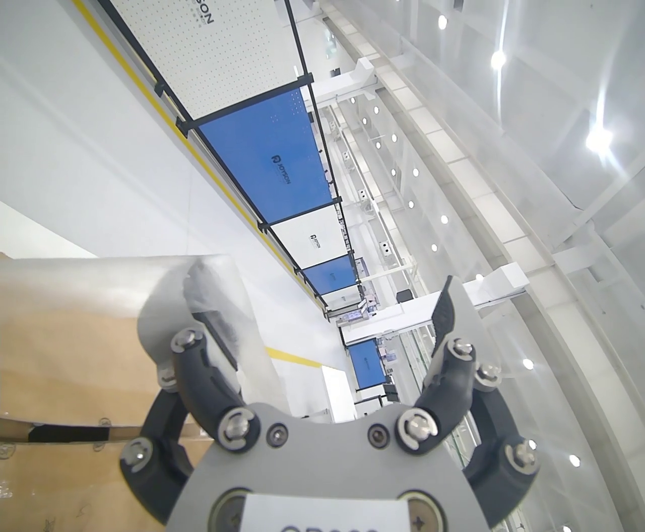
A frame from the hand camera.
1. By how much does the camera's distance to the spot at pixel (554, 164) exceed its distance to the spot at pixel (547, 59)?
90 centimetres.
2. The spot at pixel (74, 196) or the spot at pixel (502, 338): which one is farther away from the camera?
The spot at pixel (502, 338).
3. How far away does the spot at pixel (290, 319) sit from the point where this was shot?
325 centimetres.
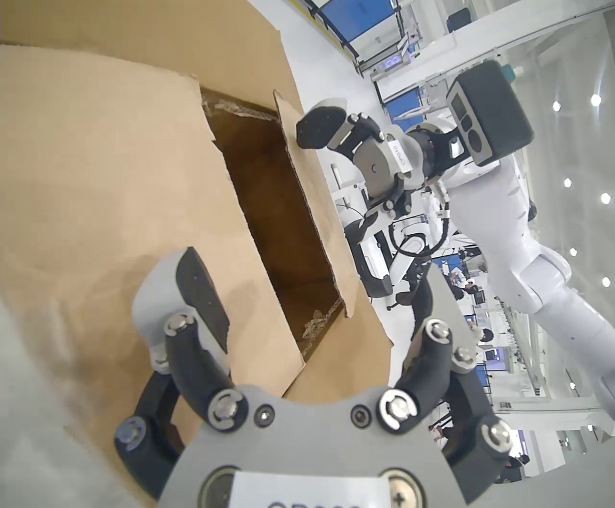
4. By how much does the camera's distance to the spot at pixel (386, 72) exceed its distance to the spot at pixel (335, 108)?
508 centimetres.
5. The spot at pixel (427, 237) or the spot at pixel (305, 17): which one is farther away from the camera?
The spot at pixel (305, 17).
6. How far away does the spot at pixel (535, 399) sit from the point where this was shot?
571 centimetres.
